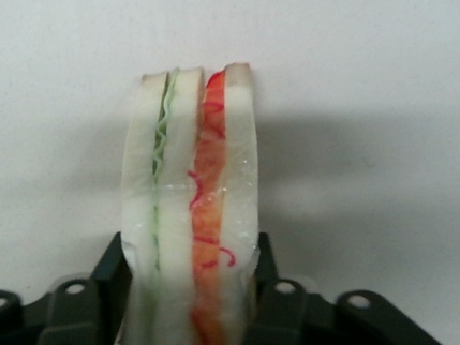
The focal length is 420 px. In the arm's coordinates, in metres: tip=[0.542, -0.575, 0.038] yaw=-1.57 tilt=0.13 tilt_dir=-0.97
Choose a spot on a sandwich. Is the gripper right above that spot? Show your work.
Sandwich: pixel (190, 210)
Going straight down, the gripper lands at: (194, 252)
Offset right in the picture ≈ -0.002 m
Offset up in the picture ≈ 0.024 m
Picture right, in the arm's axes = (cos(yaw), sin(yaw)) = (cos(-1.57), sin(-1.57)) = (0.001, -1.000)
Picture up, in the arm's axes = (-sin(yaw), cos(yaw)) = (1.000, 0.001)
Move = offset right · picture right + offset up · picture up = -0.002 · (0.001, -1.000) + 0.024 · (1.000, 0.001) = (0.024, 0.002) m
Target = tip + move = (0.542, -0.575) + (0.024, 0.002) = (0.566, -0.573) m
Length of the move = √(0.024² + 0.002²) = 0.024 m
Lined up (within 0.02 m)? 0.024 ≥ 0.02, so no
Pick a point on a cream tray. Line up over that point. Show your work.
Cream tray: pixel (394, 70)
Going straight down, the gripper lands at: (194, 252)
Offset right in the picture ≈ 0.100 m
Offset up in the picture ≈ 0.071 m
Picture right, in the arm's axes = (cos(yaw), sin(yaw)) = (cos(-1.57), sin(-1.57)) = (0.001, -1.000)
Picture up, in the arm's axes = (-sin(yaw), cos(yaw)) = (1.000, 0.001)
Move = offset right · picture right + offset up · picture up = 0.100 · (0.001, -1.000) + 0.071 · (1.000, 0.001) = (0.071, -0.100) m
Target = tip + move = (0.542, -0.575) + (0.071, -0.100) = (0.613, -0.675) m
Length of the move = √(0.071² + (-0.100)²) = 0.123 m
Already lined up (within 0.02 m)? 0.123 ≥ 0.02, so no
